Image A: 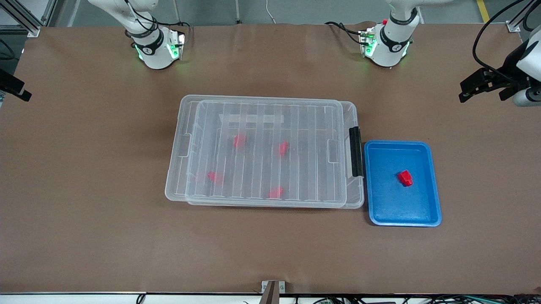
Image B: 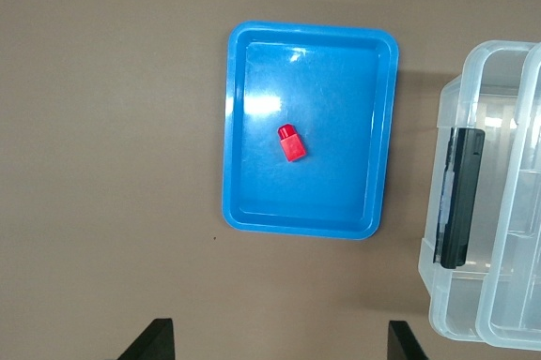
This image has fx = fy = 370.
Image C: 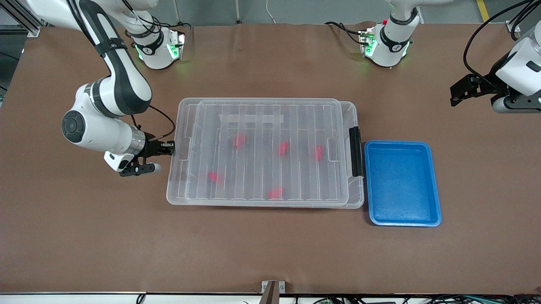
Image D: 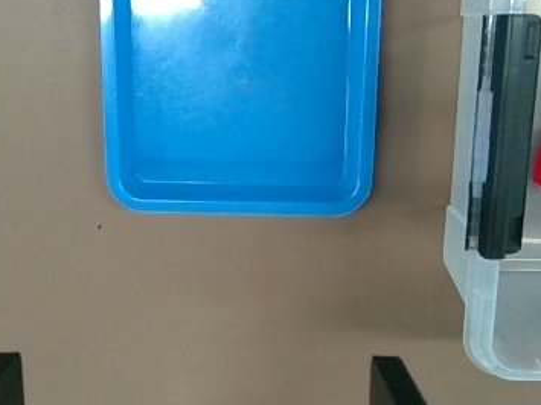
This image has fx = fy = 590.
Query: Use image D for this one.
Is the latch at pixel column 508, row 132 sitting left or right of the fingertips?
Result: right
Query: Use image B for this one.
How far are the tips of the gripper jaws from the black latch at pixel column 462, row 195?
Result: 14.1 in
